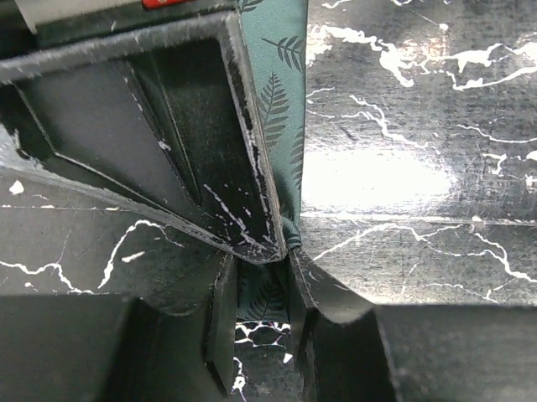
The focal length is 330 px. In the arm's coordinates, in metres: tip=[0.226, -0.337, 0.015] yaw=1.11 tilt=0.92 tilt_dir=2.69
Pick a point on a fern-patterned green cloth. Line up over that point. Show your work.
Fern-patterned green cloth: at (274, 24)
Spot straight below the gripper: (265, 246)
Error right in the picture ≈ 0.003 m
Error up in the picture ≈ 0.105 m
Picture right, in the arm's axes = (cos(yaw), sin(yaw)) = (cos(1.11), sin(1.11)) = (0.445, 0.896)
Picture up, in the arm's axes = (-sin(yaw), cos(yaw)) = (-0.896, 0.445)
Move = error right * picture right + error up * picture up = 0.003 * (0.445, 0.896) + 0.105 * (-0.896, 0.445) = (-0.093, 0.049) m
Target = tip + move = (0.226, -0.337) + (-0.093, 0.049) = (0.133, -0.288) m
Length of the move = sqrt((-0.093)^2 + 0.049^2) = 0.105 m
Lined up to begin with (within 0.02 m)? 0.105 >= 0.02, so no
